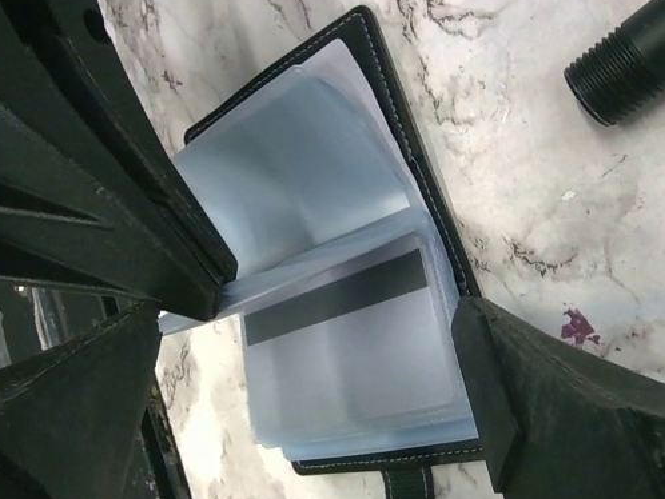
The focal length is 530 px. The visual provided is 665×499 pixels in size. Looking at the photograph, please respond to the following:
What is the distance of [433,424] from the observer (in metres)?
0.17

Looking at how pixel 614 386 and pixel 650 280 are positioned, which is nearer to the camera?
pixel 614 386

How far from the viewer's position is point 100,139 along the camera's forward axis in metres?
0.13

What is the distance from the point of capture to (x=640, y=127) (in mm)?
140

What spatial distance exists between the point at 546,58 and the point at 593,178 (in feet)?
0.12

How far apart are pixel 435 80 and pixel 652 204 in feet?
0.24

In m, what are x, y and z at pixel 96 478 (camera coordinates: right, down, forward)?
(-0.049, 0.048, 0.109)

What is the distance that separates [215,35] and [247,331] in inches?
5.00

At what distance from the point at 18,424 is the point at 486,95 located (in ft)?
0.48

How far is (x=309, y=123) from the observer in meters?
0.17

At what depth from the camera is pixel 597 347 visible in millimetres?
153

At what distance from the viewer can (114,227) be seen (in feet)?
0.45

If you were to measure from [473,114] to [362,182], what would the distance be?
1.68 inches

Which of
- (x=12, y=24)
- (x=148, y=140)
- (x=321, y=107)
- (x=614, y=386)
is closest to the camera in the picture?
(x=614, y=386)

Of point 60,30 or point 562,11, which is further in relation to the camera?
point 562,11

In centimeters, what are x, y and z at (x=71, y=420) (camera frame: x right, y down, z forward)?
(-5.0, 3.3, 9.9)

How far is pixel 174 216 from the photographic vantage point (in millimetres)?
142

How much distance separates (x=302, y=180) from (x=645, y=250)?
0.11 meters

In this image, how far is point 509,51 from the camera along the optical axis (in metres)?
0.16

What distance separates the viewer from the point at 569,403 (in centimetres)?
8.4

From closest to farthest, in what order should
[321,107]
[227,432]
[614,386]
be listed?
[614,386], [321,107], [227,432]

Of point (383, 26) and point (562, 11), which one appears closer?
point (562, 11)

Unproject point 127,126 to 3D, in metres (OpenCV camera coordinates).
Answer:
(-0.054, -0.032, 0.136)
